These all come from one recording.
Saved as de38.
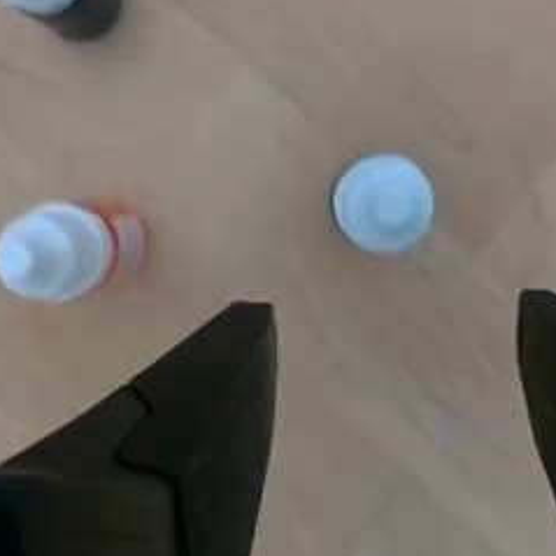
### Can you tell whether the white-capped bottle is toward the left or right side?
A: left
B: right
B

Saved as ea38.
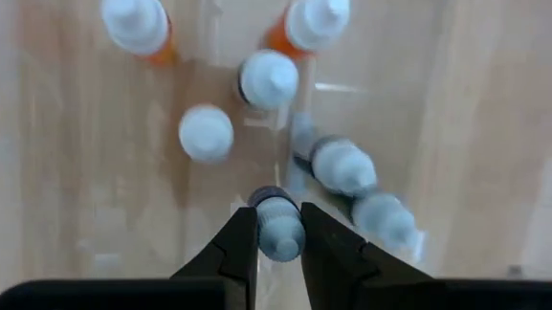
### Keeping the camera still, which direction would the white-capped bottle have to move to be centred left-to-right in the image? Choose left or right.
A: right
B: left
A

